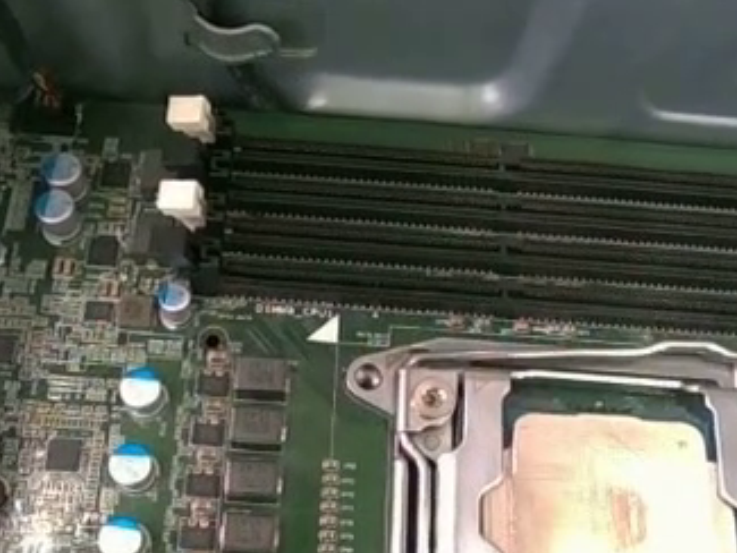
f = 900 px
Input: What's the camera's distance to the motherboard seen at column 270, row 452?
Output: 17 centimeters.
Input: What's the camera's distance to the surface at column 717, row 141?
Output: 21 centimeters.
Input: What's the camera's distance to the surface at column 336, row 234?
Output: 19 centimeters.
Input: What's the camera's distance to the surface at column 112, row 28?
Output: 19 centimeters.
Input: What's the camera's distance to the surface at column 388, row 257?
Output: 19 centimeters.
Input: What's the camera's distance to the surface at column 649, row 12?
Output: 18 centimeters.
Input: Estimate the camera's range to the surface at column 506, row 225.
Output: 20 centimeters.
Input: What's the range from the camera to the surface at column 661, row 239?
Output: 20 centimeters.
